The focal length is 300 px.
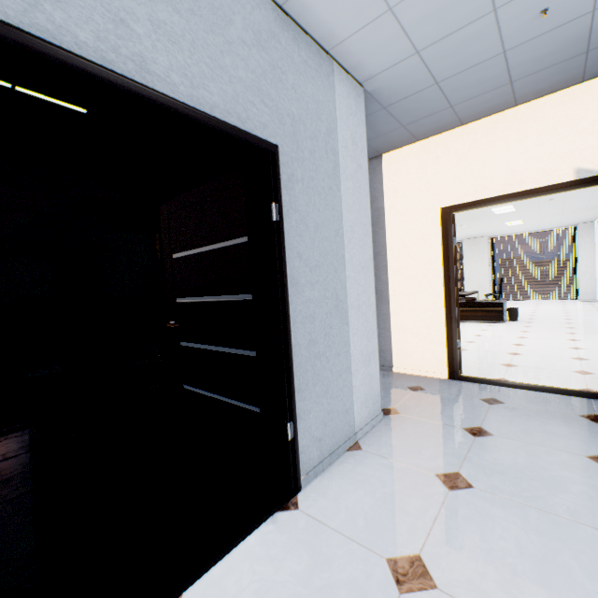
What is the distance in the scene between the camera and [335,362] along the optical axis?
7.35 ft

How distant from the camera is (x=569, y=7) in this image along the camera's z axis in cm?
199

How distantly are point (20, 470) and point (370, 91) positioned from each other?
4.28 metres

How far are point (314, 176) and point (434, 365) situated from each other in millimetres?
2961

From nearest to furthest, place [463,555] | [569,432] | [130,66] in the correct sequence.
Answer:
1. [130,66]
2. [463,555]
3. [569,432]

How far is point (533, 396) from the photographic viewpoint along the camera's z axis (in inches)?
120

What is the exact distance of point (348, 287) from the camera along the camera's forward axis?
240 centimetres

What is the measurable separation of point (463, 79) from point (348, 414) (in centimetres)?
306

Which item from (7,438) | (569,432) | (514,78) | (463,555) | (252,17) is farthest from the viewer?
(7,438)

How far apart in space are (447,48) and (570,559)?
319 cm

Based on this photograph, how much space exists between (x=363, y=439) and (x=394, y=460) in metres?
0.35

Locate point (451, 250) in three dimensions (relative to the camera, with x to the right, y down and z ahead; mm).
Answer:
(1907, -601, 3732)

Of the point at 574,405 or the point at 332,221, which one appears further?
the point at 574,405

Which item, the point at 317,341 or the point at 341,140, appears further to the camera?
the point at 341,140

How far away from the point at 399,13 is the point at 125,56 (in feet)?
5.87

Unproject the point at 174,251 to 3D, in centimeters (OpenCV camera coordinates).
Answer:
(-106, -40, 255)

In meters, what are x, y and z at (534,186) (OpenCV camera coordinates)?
(2.43, -1.16, 3.08)

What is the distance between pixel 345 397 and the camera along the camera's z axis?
233cm

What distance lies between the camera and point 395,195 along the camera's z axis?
402 cm

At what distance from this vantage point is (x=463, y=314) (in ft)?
27.9

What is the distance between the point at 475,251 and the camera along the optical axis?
13.9 metres

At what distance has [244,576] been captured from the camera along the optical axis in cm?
133
